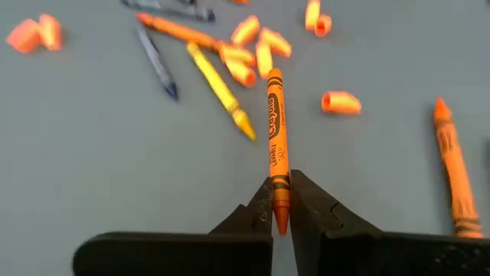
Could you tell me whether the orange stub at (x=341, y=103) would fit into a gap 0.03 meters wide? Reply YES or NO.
YES

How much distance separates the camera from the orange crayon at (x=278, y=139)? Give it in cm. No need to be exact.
11 centimeters

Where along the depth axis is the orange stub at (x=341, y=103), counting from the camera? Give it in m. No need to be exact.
0.15 meters

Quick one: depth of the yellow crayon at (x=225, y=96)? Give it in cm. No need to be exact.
16 centimeters

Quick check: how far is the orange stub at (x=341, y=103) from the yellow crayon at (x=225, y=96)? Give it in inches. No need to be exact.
3 inches

